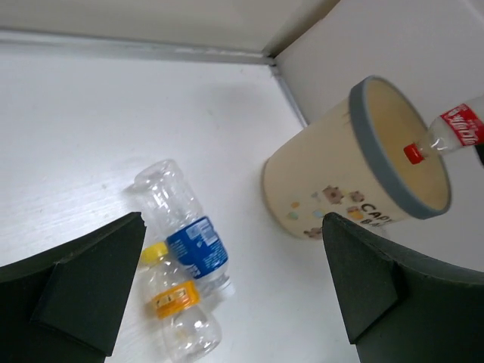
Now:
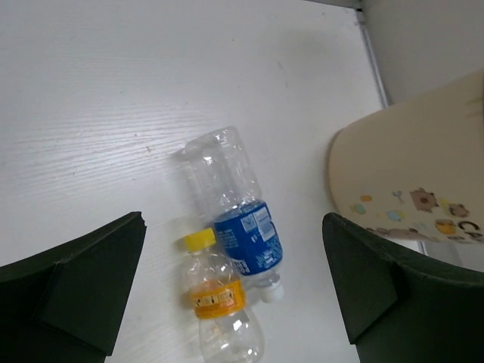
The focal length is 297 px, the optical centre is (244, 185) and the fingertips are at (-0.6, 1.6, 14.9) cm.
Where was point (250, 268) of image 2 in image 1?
[200, 270]
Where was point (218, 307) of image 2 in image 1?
[174, 303]
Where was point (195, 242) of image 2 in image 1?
[150, 254]
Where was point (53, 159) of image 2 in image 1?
[22, 201]
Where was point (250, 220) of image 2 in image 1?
[194, 229]
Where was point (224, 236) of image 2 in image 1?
[175, 247]
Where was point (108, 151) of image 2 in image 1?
[69, 191]
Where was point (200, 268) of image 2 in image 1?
[157, 277]
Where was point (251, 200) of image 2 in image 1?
[195, 216]
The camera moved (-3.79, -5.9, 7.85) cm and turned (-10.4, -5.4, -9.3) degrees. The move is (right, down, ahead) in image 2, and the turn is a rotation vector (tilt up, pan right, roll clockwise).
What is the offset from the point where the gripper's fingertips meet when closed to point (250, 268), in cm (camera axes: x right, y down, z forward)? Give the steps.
Match in image 1: (200, 270)
Lens distortion: small
Corrected for the turn = (200, 270) rotated by (10.4, 5.4, 9.3) degrees = (221, 208)
Disparity in y = 208 − 268 = -60 px
Pixels from centre = 208 − 185 = 23 px
Depth = (focal length × move down − pixels from centre × move ahead) ÷ disparity = (297 × (-5.9) − 23 × 7.85) ÷ (-60) = (-1752.3 − 180.55) ÷ (-60) = -1932.85 ÷ (-60) = 32.2 cm
Right of the camera = (x − centre x) × depth ÷ focal length = (250 − 244) × 32.2 ÷ 297 = 0.7 cm
Down from the camera = (y − centre y) × depth ÷ focal length = (268 − 185) × 32.2 ÷ 297 = 9.0 cm
Offset = (right, down, depth) − fingertips = (0.7, 9.0, 32.2) − (-0.6, 1.6, 14.9) = (1.3, 7.4, 17.3) cm
If I closed now, would that point be between the fingertips? no
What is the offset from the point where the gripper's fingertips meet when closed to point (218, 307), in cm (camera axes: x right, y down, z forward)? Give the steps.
Match in image 1: (174, 303)
Lens distortion: small
Corrected for the turn = (174, 303) rotated by (10.4, 5.4, 9.3) degrees = (193, 233)
Disparity in y = 233 − 307 = -74 px
Pixels from centre = 233 − 185 = 48 px
Depth = (focal length × move down − pixels from centre × move ahead) ÷ disparity = (297 × (-5.9) − 48 × 7.85) ÷ (-74) = (-1752.3 − 376.8) ÷ (-74) = -2129.1 ÷ (-74) = 28.8 cm
Right of the camera = (x − centre x) × depth ÷ focal length = (218 − 244) × 28.8 ÷ 297 = -2.5 cm
Down from the camera = (y − centre y) × depth ÷ focal length = (307 − 185) × 28.8 ÷ 297 = 11.8 cm
Offset = (right, down, depth) − fingertips = (-2.5, 11.8, 28.8) − (-0.6, 1.6, 14.9) = (-1.9, 10.2, 13.9) cm
If I closed now, would that point be between the fingertips? no
